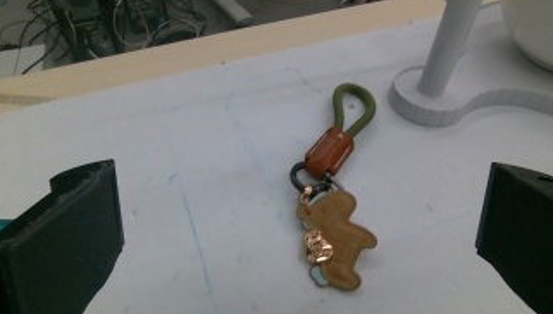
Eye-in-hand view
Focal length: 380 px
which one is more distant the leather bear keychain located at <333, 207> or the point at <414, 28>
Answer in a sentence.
Given the leather bear keychain located at <333, 207> and the point at <414, 28>, the farther one from the lens is the point at <414, 28>.

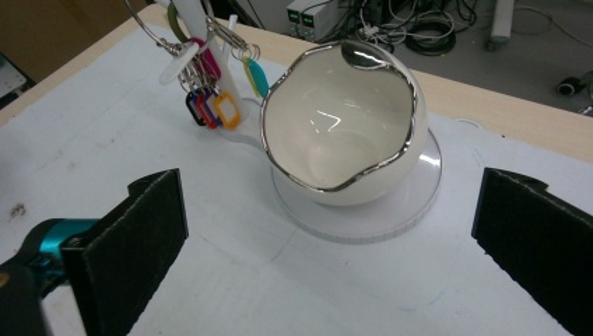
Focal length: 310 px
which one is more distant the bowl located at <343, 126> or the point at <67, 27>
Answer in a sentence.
Given the bowl located at <343, 126> and the point at <67, 27>, the farther one from the lens is the point at <67, 27>.

